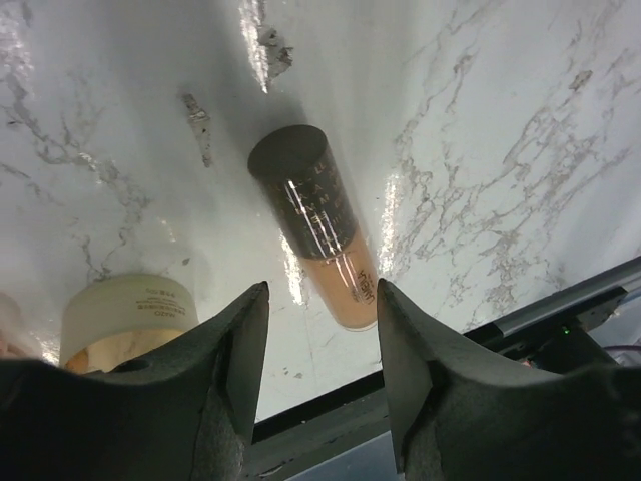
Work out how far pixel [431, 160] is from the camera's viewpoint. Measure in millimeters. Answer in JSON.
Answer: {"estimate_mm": 193}
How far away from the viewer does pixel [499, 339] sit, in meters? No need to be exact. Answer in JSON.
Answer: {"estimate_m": 0.39}
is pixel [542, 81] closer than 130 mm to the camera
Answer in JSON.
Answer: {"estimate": false}
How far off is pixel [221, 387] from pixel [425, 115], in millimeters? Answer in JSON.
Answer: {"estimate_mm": 142}
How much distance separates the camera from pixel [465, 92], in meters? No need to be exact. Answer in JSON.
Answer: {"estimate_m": 0.17}
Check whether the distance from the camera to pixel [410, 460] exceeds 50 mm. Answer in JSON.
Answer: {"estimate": true}
